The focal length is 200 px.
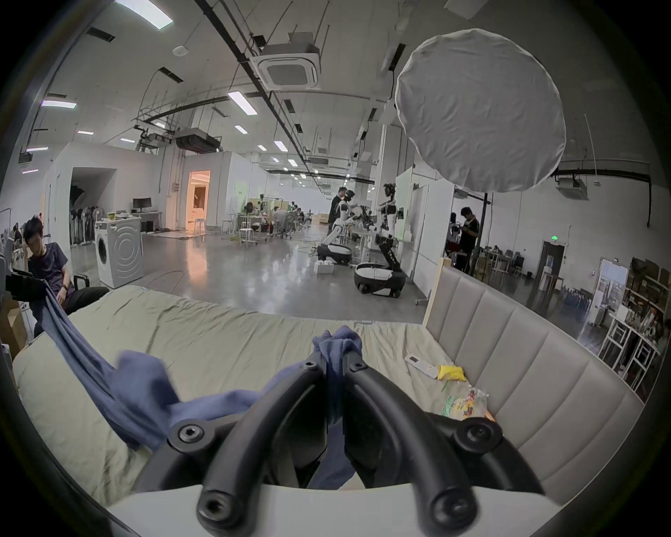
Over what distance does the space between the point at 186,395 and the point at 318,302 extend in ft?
6.383

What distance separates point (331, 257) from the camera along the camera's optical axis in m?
3.899

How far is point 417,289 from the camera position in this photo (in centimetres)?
311.1

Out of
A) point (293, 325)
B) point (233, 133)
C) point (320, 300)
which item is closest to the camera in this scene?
point (293, 325)

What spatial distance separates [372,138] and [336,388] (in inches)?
295.36

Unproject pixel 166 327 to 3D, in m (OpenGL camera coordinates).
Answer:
(-0.751, -0.258, -0.641)

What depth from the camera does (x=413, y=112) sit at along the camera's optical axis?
2.350 feet

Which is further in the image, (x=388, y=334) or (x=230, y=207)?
(x=230, y=207)

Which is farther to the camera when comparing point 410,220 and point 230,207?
point 230,207

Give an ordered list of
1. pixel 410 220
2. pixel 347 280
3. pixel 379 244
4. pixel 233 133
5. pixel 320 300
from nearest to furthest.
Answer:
pixel 320 300, pixel 379 244, pixel 347 280, pixel 410 220, pixel 233 133

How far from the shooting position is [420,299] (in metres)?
2.645

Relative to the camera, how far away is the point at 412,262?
3462 millimetres

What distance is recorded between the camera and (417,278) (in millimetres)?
3147

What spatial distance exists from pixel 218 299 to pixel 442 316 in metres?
2.154

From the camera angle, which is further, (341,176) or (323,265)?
(341,176)

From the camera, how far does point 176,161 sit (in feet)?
16.205

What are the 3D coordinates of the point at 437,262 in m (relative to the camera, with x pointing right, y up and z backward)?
(1.348, 0.091, -2.411)

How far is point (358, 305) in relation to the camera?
7.731ft

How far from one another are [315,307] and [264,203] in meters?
5.506

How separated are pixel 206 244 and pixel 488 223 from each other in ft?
32.565

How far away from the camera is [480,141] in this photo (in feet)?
2.024

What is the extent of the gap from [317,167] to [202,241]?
4.915 meters

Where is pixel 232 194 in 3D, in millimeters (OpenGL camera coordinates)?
(-3702, 2654, -6154)
